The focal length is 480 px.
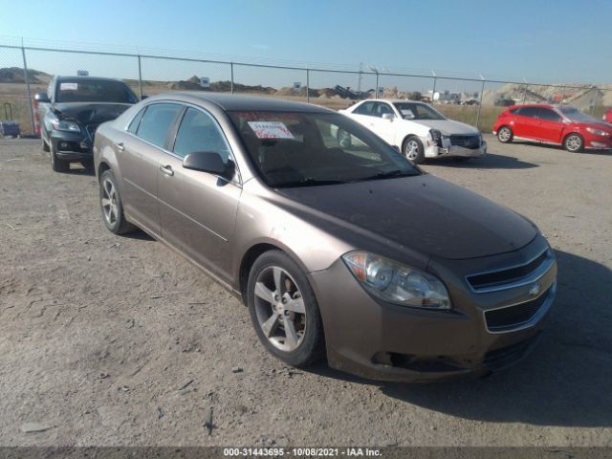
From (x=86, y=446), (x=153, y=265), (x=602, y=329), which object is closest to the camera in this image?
(x=86, y=446)

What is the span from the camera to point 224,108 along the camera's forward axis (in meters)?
3.74

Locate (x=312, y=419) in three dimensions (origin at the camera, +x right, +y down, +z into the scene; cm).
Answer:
(3, 101, 254)

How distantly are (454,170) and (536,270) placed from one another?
27.4ft

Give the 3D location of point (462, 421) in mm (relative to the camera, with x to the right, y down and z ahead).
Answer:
(844, 1036, 2568)

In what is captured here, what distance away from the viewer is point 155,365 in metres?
2.95

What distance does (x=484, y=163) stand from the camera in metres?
12.0

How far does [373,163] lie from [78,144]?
636 centimetres

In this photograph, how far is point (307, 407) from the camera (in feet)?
8.60

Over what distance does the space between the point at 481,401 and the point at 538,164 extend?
36.5ft

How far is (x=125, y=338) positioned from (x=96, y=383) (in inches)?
19.7

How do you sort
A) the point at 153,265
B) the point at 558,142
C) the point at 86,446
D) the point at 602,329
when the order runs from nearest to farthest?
the point at 86,446 < the point at 602,329 < the point at 153,265 < the point at 558,142

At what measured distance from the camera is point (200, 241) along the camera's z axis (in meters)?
3.62

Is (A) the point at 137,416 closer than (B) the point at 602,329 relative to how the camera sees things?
Yes

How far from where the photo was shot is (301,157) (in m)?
3.61

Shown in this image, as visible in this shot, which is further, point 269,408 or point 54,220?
point 54,220

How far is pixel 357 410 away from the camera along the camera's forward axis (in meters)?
2.61

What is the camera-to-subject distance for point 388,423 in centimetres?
253

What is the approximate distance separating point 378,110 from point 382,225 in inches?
409

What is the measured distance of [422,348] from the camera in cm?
244

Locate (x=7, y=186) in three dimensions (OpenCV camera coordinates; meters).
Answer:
(-4.66, -0.66, 7.42)

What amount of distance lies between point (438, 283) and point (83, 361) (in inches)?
86.3
